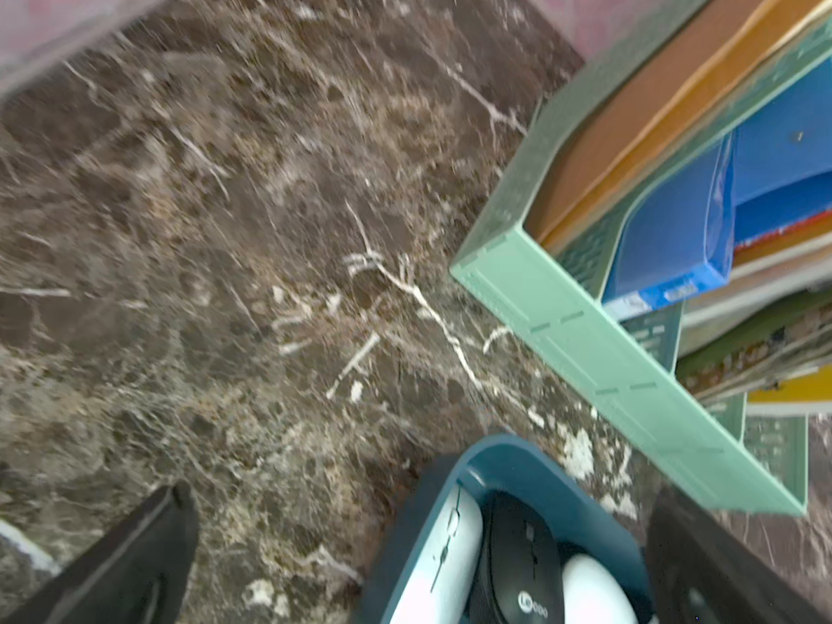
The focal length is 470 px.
* **tip-to-white mouse located at column 430, row 608 offset:** 1 cm to the right / 20 cm down / 8 cm forward.
* **claw tip to the black mouse located at column 519, row 575 distance:** 24 cm.
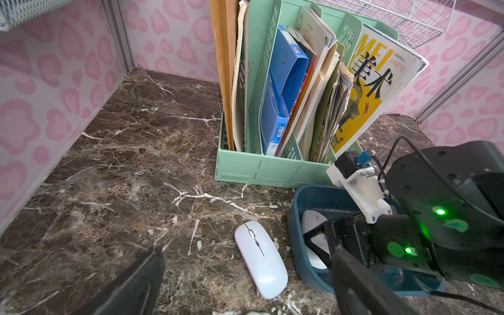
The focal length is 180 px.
* **claw tip to the white mouse located at column 256, row 246 distance:** 21 cm.
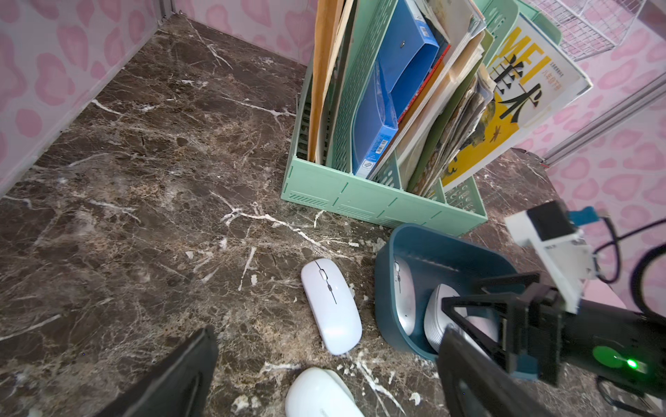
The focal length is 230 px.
* **claw tip to the white mouse located at column 324, row 284 distance:** 21 cm.
